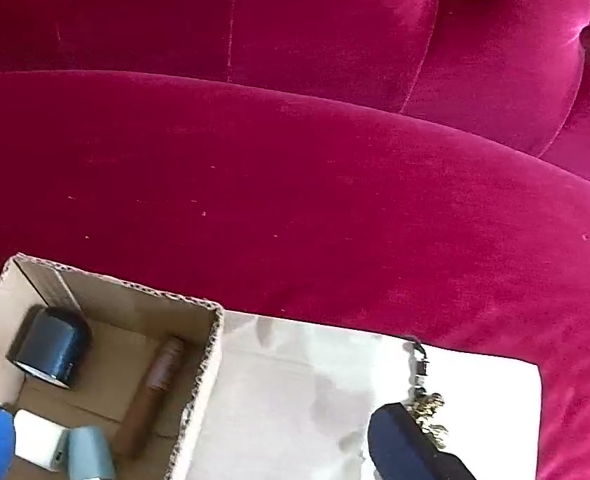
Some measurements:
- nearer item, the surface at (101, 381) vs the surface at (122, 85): The surface at (101, 381)
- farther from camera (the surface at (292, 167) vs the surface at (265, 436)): The surface at (292, 167)
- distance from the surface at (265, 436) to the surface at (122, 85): 34 cm
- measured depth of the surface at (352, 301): 28 cm
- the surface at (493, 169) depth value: 39 cm
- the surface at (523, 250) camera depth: 34 cm
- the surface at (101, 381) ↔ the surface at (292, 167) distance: 21 cm
